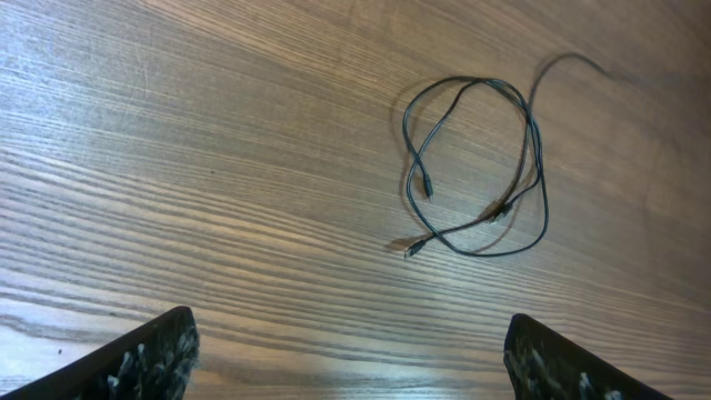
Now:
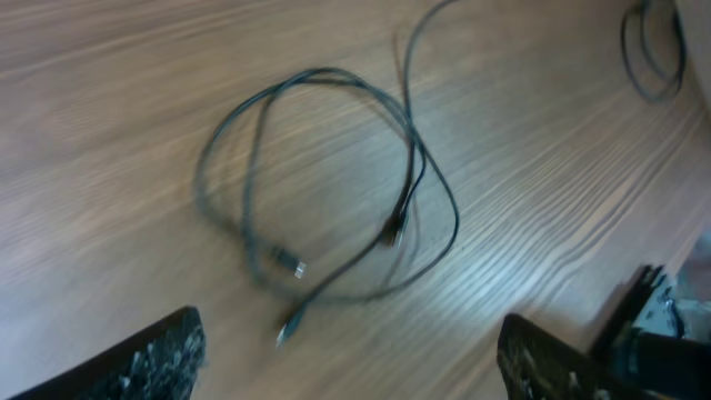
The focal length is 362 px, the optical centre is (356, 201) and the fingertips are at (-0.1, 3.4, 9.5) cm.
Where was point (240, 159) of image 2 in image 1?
[438, 114]
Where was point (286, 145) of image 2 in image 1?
[463, 127]
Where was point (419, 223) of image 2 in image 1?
[516, 219]
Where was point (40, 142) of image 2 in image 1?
[387, 32]
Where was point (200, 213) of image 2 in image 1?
[401, 121]
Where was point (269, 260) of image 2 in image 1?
[419, 180]
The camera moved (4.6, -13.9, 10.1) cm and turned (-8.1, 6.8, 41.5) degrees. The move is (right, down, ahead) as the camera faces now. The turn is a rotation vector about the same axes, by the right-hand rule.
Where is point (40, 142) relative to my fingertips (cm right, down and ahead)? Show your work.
Same point in image 1: (387, 32)
Lens distortion: small
With the camera's turn undone = (387, 32) rotated by (8.1, -6.8, -41.5) degrees = (198, 6)
Shift in x = 198 - 40 = 158 px
Pixels from centre = 198 - 356 = -158 px
Depth = (focal length * move right - pixels from centre * move ahead) / shift = (362 * 4.6 - (-158) * 10.1) / 158 = (1665.2 - (-1595.8)) / 158 = 3261 / 158 = 20.6 cm
Right of the camera: about -18.2 cm
Down from the camera: about -3.4 cm
From the fingertips = (right, down, depth) - fingertips = (-18.2, -3.4, 20.6) - (-0.1, 3.4, 9.5) = (-18.1, -6.8, 11.1) cm
Between the fingers? no
